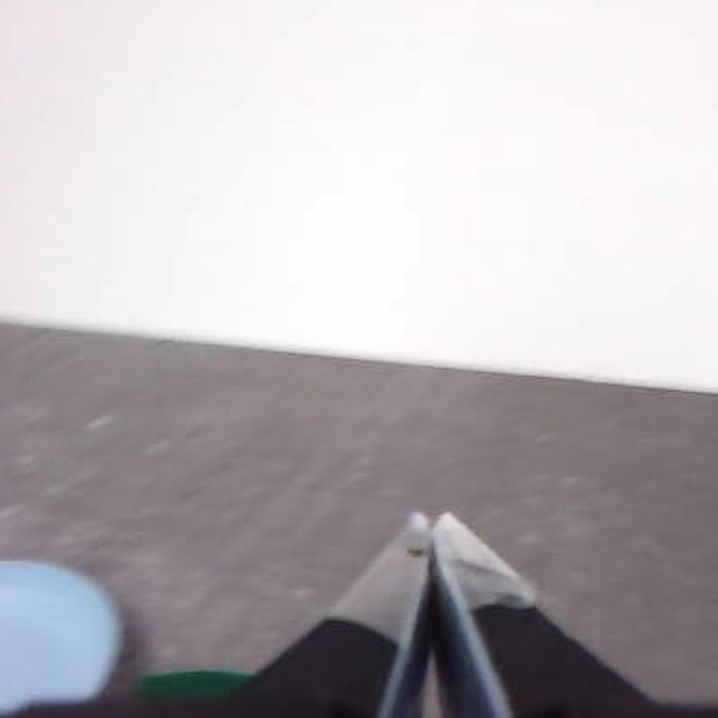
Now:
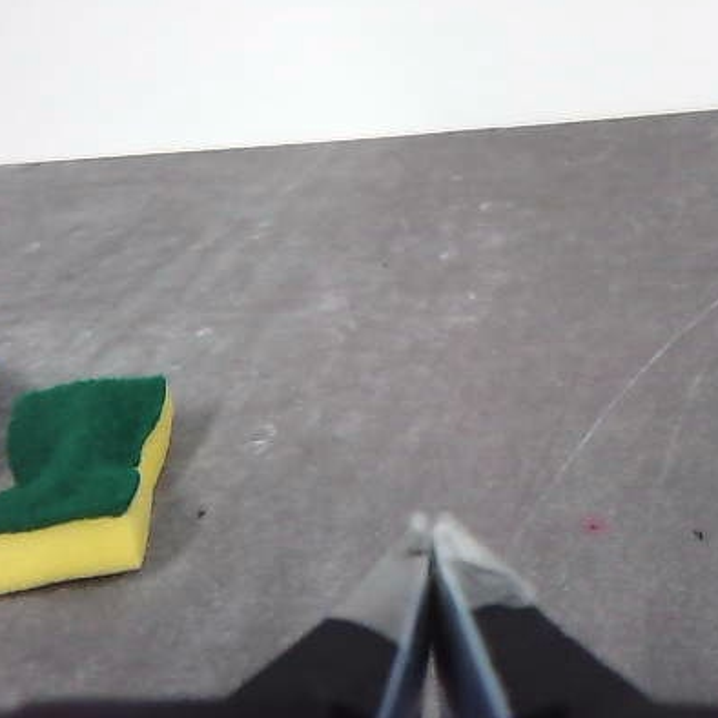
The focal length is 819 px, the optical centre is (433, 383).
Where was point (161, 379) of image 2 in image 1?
hidden
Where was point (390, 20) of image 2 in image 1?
[504, 276]
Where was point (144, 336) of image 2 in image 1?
[249, 586]
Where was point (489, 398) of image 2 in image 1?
out of view
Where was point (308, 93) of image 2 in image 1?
[420, 322]
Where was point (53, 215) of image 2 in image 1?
[177, 412]
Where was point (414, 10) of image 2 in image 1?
[527, 270]
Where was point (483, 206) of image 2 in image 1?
[570, 481]
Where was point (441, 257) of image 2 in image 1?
[526, 541]
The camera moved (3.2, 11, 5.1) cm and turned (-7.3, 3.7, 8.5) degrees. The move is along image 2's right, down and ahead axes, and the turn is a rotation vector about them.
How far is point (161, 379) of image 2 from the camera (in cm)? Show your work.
In image 1: hidden, so can't triangulate
Depth by eye ≈ 36.9 cm
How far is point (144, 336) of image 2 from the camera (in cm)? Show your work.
In image 1: (249, 586)
Lens distortion: small
With the camera's turn undone = (249, 586) rotated by (7.3, -3.7, -8.5) degrees = (222, 509)
Disparity in y = 509 - 336 = 173 px
Pixels from centre = 509 - 383 = 126 px
Depth = (focal length * move down - pixels from centre * move ahead) / disparity = (819 * 11 - 126 * 5.1) / 173 = (9009 - 642.6) / 173 = 8366.4 / 173 = 48.4 cm
